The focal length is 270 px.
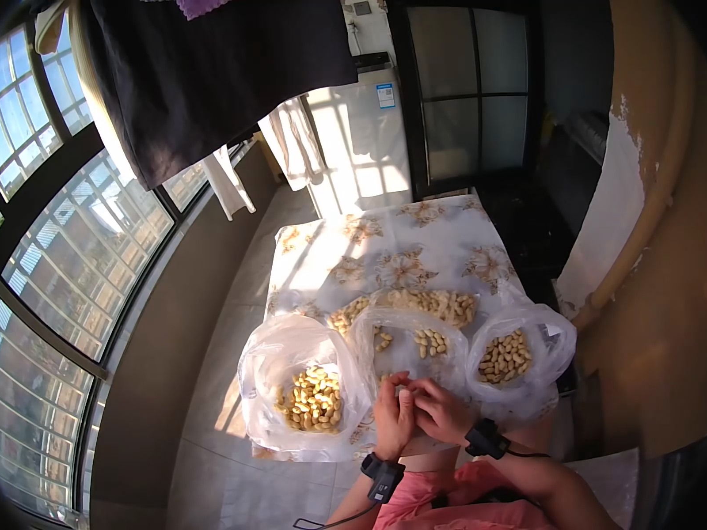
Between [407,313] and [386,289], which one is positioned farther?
[386,289]

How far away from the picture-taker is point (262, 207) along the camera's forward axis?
1884 mm

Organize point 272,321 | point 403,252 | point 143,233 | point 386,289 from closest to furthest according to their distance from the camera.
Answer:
1. point 272,321
2. point 386,289
3. point 403,252
4. point 143,233

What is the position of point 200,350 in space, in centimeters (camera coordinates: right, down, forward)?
(-77.7, 44.5, 117.6)

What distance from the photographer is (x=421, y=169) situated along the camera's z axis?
128.4 cm

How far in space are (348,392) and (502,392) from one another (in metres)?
0.25

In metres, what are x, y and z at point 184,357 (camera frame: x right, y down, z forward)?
(-0.806, 0.450, 1.063)

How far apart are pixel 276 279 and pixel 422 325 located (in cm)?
42.2

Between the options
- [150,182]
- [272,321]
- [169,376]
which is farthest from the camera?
[169,376]

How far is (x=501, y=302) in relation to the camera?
0.47 meters

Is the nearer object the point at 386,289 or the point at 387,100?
the point at 386,289

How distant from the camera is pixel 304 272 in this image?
0.68 meters

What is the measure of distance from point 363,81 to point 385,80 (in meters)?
0.09

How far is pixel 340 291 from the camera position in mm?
623

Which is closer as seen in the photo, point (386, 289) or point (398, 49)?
point (386, 289)

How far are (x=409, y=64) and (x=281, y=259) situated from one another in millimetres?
953

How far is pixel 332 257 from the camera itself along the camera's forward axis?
0.70 m

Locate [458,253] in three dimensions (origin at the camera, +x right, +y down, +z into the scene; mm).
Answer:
(255, -26, 622)

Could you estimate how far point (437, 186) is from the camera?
136.4cm

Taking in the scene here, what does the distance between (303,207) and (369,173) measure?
2.465 feet

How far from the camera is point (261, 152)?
1829 millimetres

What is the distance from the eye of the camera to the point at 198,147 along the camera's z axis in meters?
0.32

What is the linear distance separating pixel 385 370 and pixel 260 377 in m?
0.23
